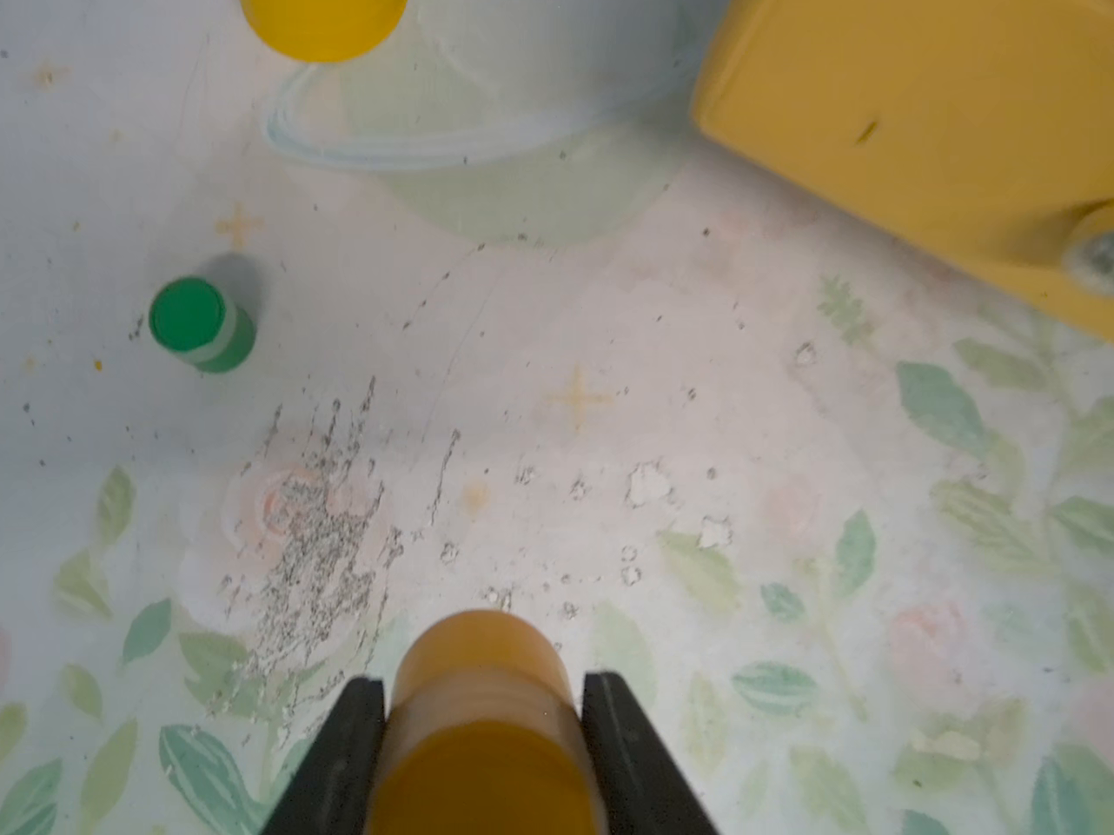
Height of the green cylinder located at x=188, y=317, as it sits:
3.5 cm
